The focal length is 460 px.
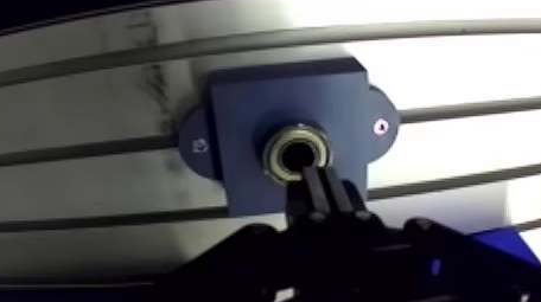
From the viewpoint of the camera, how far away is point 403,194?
10.88 inches

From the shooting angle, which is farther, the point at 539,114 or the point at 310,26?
the point at 539,114

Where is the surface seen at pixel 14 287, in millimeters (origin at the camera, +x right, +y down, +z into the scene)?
(-189, 104, 291)

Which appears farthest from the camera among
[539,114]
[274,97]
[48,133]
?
[539,114]

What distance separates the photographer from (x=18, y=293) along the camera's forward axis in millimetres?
286

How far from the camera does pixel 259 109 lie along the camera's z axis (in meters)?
0.215

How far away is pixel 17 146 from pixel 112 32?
3.65 inches

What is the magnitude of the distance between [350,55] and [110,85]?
0.412ft

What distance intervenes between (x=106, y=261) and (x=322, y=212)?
19.3 centimetres

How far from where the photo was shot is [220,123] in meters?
0.216

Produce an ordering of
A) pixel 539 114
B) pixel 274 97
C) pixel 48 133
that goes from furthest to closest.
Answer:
pixel 539 114 > pixel 48 133 > pixel 274 97

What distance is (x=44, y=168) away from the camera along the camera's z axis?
0.246m

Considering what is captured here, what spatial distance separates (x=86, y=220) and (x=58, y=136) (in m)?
0.063

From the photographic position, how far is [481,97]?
24.7cm

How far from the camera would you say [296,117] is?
0.219 m

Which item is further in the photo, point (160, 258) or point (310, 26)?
point (160, 258)

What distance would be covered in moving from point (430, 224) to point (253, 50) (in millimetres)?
132

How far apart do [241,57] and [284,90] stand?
32mm

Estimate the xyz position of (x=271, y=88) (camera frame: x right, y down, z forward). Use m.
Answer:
(0.000, -0.029, 0.211)

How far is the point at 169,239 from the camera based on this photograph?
27.6 cm

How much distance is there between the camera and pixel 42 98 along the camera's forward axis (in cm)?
22.6

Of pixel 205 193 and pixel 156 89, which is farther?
pixel 205 193

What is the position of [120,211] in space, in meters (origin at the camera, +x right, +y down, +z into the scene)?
(-0.090, 0.037, 0.263)
